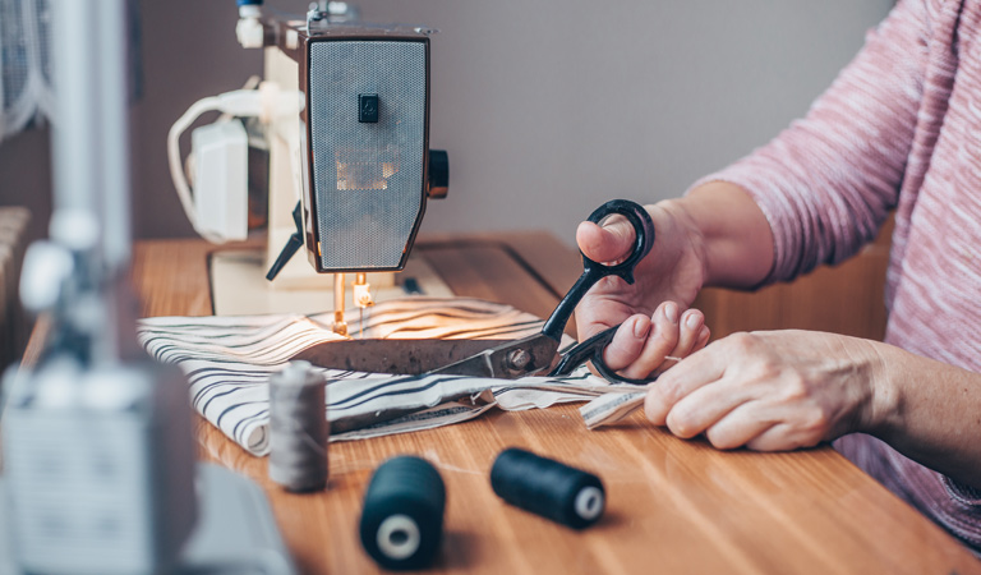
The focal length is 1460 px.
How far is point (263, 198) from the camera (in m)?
1.009
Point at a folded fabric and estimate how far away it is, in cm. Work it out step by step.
Position in the image: (353, 396)
Edges: (142, 343), (636, 389)
Apparent size = √((636 − 142)² + (389 − 343)²) = 496 px
True size ≈ 25.1 cm
Depth = focal length × true size ÷ apparent size = 1460 × 25.1 ÷ 496 = 73.9 cm
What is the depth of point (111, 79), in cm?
49.3
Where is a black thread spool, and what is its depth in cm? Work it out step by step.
Position in the image: (548, 488)
Edges: (492, 467), (603, 509)
Apparent size = √((603 − 492)² + (509 − 467)²) = 119 px
True size ≈ 4.9 cm
Depth = focal length × true size ÷ apparent size = 1460 × 4.9 ÷ 119 = 60.1 cm
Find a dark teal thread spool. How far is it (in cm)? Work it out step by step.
Position in the image: (404, 514)
Edges: (396, 567), (410, 456)
Apparent size = √((410 − 396)² + (567 − 456)²) = 112 px
True size ≈ 4.4 cm
Depth = focal length × true size ÷ apparent size = 1460 × 4.4 ÷ 112 = 57.4 cm
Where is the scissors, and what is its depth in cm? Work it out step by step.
Position in the image: (556, 322)
Edges: (505, 378), (653, 222)
Apparent size = √((653 − 505)² + (378 − 222)²) = 215 px
True size ≈ 11.3 cm
Depth = focal length × true size ÷ apparent size = 1460 × 11.3 ÷ 215 = 76.7 cm
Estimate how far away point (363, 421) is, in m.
0.694
